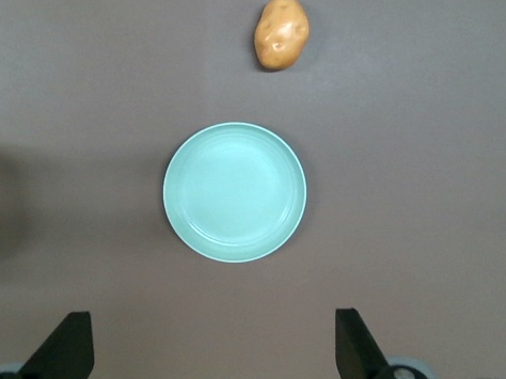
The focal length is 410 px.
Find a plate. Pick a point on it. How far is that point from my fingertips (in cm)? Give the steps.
Where the fingertips would meet: pixel (218, 306), depth ≈ 15.5 cm
Plate: pixel (235, 179), depth ≈ 58.3 cm
Ahead = object depth - fingertip depth = 58.3 - 15.5 = 42.8 cm
Right of the fingertips ≈ -0.2 cm
Down from the fingertips ≈ -3.3 cm
Straight-line distance = sqrt(ahead^2 + right^2 + down^2) = sqrt(42.8^2 + (-0.2)^2 + (-3.3)^2) = 42.9 cm
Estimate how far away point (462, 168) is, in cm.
59.5
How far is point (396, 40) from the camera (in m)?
0.57
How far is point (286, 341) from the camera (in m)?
0.63
